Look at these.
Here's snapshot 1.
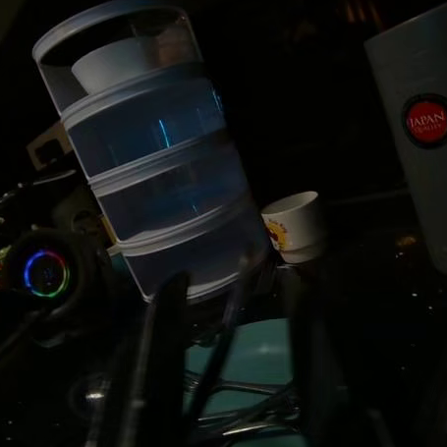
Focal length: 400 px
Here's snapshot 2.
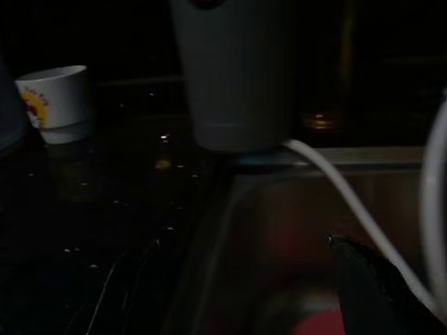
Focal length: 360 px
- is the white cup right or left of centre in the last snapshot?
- left
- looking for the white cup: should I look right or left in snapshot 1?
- right
